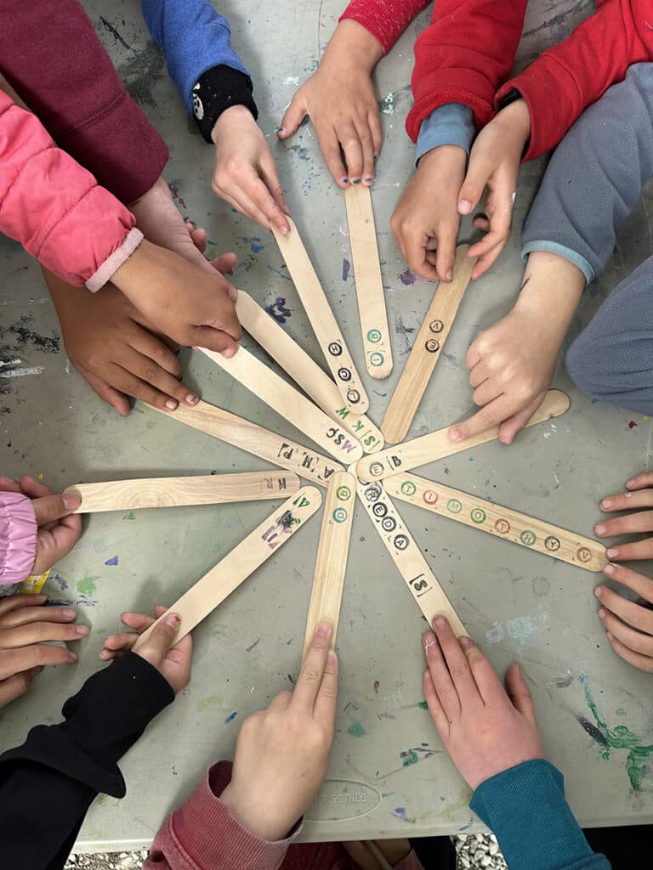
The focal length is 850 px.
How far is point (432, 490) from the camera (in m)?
0.54
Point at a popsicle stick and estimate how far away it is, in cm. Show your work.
Position in the image: (183, 492)
Endpoints: (65, 494), (298, 483)
Span in the image = sqrt((298 - 65)^2 + (494 - 483)^2) = 233 px
Physical span ≈ 14.8 cm
Distance from the camera = focal length * physical span / span in the image = 850 * 14.8 / 233 = 54.0 cm
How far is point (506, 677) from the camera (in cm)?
51.7
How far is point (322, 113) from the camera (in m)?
0.59
